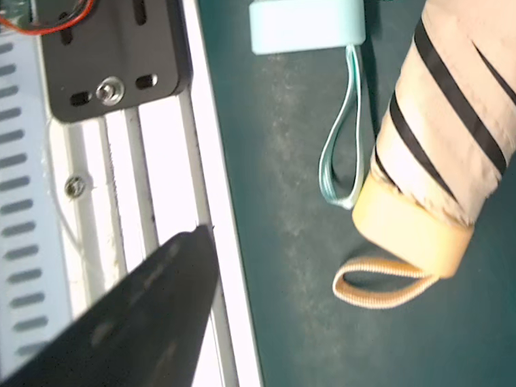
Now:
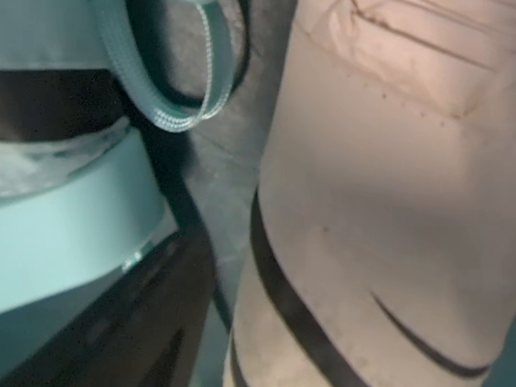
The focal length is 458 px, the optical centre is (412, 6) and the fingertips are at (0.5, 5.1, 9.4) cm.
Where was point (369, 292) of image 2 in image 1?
[474, 49]
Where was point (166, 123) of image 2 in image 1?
out of view
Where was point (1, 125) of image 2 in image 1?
out of view
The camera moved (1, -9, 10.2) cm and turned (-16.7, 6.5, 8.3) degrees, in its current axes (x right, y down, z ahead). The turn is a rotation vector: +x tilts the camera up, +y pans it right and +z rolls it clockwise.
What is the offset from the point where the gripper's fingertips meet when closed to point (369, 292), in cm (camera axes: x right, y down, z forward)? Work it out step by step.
Same point in image 1: (474, 49)
Lens distortion: small
Corrected for the turn = (474, 49) rotated by (16.7, -6.5, -8.3) degrees = (418, -91)
Shift in y = -91 - 292 = -383 px
Pixels from centre = -91 - 6 = -97 px
Depth = (focal length * move down - pixels from centre * move ahead) / shift = (458 * (-9) - (-97) * 10.2) / (-383) = (-4122 - (-989.4)) / (-383) = -3132.6 / (-383) = 8.2 cm
Right of the camera ≈ -0.8 cm
Down from the camera ≈ 4.8 cm
Offset = (right, down, depth) - fingertips = (-0.8, 4.8, 8.2) - (0.5, 5.1, 9.4) = (-1.3, -0.3, -1.2) cm
Would the fingertips close on that exact spot? yes
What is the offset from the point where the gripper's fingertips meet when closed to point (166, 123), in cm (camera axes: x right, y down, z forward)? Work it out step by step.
Same point in image 1: out of view, so can't triangulate
Depth by eye ≈ 10.8 cm
Right of the camera ≈ -5.8 cm
Down from the camera ≈ 2.6 cm
Offset = (right, down, depth) - fingertips = (-5.8, 2.6, 10.8) - (0.5, 5.1, 9.4) = (-6.3, -2.5, 1.4) cm
Would the fingertips close on that exact spot? no
